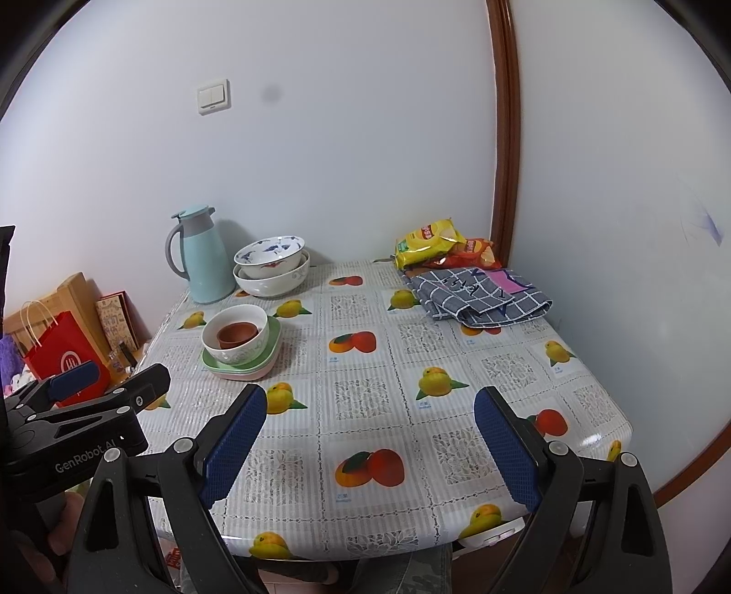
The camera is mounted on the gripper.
1. Can you estimate how long the yellow crisp packet at pixel (432, 240) is? Roughly is fine. Spell it out.
One hundred sixty-five millimetres
2. Figure out whether the grey checked cloth at pixel (483, 291) or the yellow crisp packet at pixel (432, 240) is nearer the camera.
The grey checked cloth
